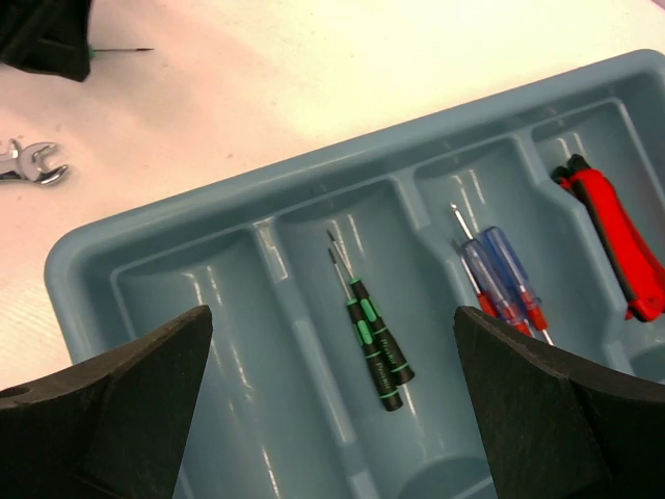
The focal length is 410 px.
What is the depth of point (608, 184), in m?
0.363
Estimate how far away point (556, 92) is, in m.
0.326
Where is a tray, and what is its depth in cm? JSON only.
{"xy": [292, 423], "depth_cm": 32.9}
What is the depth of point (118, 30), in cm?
36.1
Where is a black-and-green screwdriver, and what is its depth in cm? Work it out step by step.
Position in the image: (379, 369)
Edges: (332, 252), (395, 410)
Size in pixels = √((395 - 332)² + (410 - 252)²) = 170 px
True size ≈ 14.2 cm
Distance from the camera = focal length × true size / size in pixels = 410 × 14.2 / 170 = 34.2 cm
